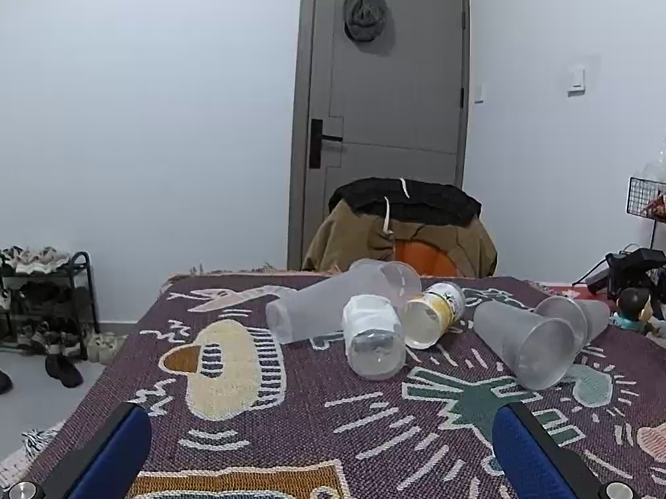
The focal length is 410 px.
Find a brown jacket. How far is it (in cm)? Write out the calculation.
Pixel: (347, 236)
Endpoints: (315, 235), (492, 242)
Apparent size = sqrt((492 - 315)**2 + (242 - 235)**2) = 177 px
True size ~ 58.5 cm
Distance = focal length * true size / apparent size = 410 * 58.5 / 177 = 135.5 cm
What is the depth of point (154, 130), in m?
1.694
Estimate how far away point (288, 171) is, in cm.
186.4
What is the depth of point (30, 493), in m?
0.060
